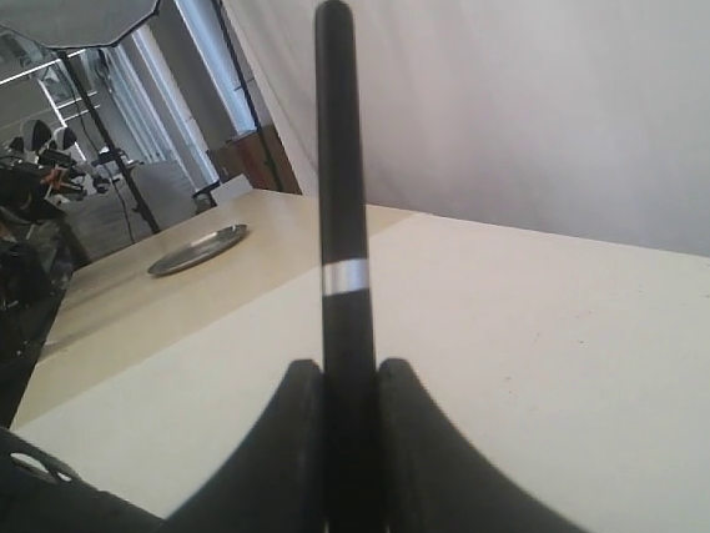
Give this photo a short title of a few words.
Gripper view across a tabletop

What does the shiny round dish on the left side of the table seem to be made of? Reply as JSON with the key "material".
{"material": "metal"}

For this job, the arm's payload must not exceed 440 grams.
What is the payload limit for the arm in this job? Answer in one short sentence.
The arm's payload limit is 440 grams.

Say the depth of the point located at <342, 195>. (Unit: millimeters)
116

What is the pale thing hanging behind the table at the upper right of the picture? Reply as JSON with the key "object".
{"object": "curtain"}

Tell me if point <641, 456> is nearer to the camera than 140 mm. Write 1 for yes and 0 for no.
0

